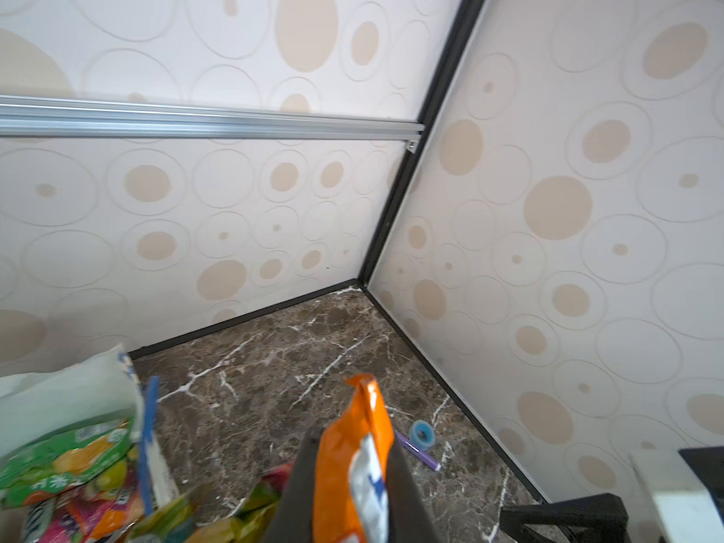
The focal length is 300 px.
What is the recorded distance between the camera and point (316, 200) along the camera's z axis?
660mm

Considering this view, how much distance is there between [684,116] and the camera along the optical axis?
16.45 inches

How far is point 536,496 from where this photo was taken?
64.4cm

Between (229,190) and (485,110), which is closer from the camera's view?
(229,190)

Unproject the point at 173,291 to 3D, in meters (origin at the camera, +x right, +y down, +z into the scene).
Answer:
(-0.371, 0.036, 0.579)

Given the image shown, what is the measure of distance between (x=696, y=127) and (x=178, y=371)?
0.880 meters

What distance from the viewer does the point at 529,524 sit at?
22.8 centimetres

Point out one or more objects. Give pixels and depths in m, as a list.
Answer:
- orange-and-white packet [355, 423]: 0.076 m
- blue tape roll [421, 432]: 0.630 m

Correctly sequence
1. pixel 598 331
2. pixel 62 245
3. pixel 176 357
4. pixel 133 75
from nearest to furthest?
pixel 133 75 < pixel 62 245 < pixel 598 331 < pixel 176 357

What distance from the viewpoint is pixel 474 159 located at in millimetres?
639

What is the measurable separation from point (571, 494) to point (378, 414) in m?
0.808

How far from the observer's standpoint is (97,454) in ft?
1.138

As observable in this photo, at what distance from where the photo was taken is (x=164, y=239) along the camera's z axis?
0.503 metres

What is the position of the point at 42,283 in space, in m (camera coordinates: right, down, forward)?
(-0.473, 0.016, 0.427)

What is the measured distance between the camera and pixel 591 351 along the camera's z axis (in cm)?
55.9

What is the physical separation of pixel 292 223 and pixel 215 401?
36.3cm

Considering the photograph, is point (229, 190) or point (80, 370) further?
point (229, 190)

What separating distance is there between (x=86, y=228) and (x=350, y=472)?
53.9 centimetres
